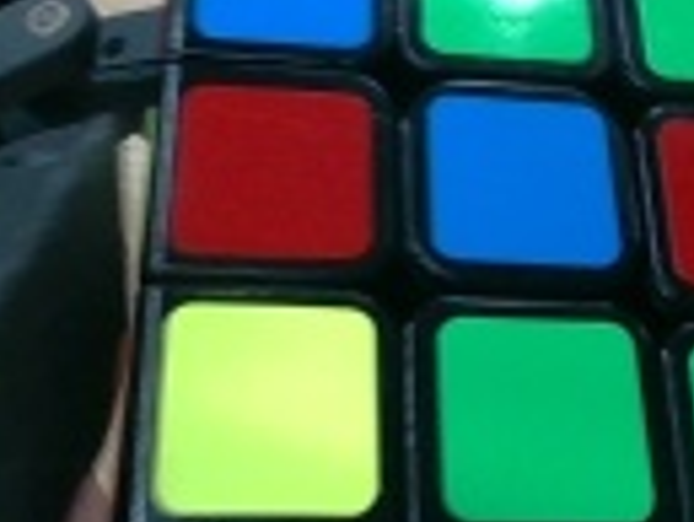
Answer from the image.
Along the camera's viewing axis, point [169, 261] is 3.3 in out.
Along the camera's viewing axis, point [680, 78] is 3.8 in out.
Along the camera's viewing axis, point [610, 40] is 3.9 in out.
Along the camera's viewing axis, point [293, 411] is 3.2 in out.
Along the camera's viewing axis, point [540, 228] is 3.5 in out.
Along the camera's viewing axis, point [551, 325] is 3.4 in out.
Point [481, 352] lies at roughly 3.3 in from the camera.
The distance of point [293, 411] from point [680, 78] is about 1.7 in.
